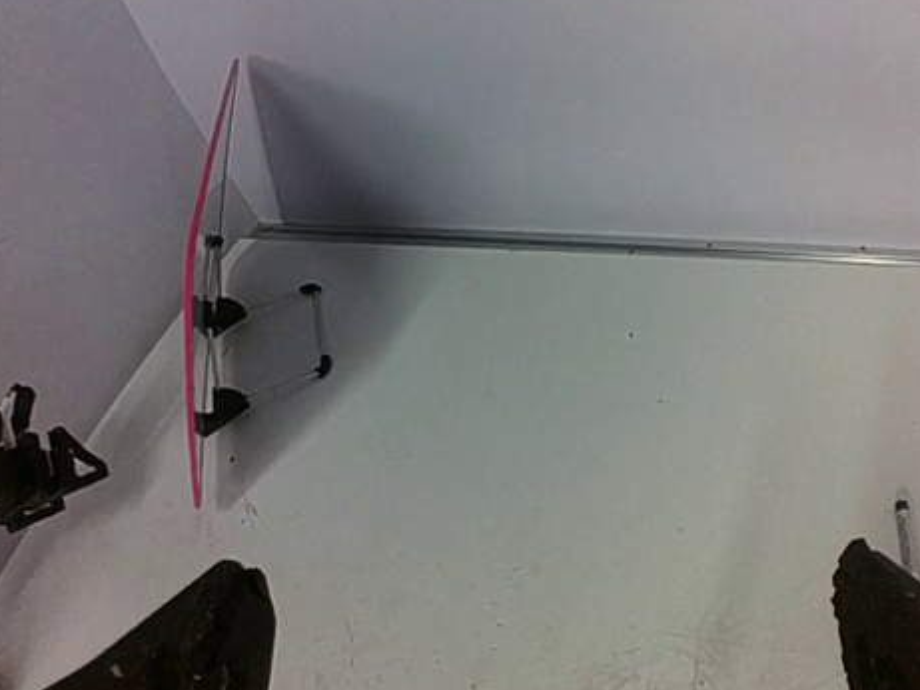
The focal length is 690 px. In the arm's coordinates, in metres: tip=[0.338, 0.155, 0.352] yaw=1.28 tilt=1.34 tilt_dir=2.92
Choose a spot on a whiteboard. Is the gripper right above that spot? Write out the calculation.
Whiteboard: at (571, 487)
Spot straight below the gripper: below the image
Gap right in the image ≈ -0.089 m
Gap up in the image ≈ 0.238 m
Image right, in the arm's axes = (cos(yaw), sin(yaw)) = (cos(1.28), sin(1.28)) = (0.287, 0.958)
Image up, in the arm's axes = (-sin(yaw), cos(yaw)) = (-0.958, 0.287)
Move = gap right × image right + gap up × image up = -0.089 × (0.287, 0.958) + 0.238 × (-0.958, 0.287) = (-0.254, -0.017) m
Goal = tip + move = (0.338, 0.155) + (-0.254, -0.017) = (0.084, 0.138) m
Length of the move = √((-0.254)² + (-0.017)²) = 0.255 m
Lined up (within 0.02 m)? 0.255 ≥ 0.02, so no
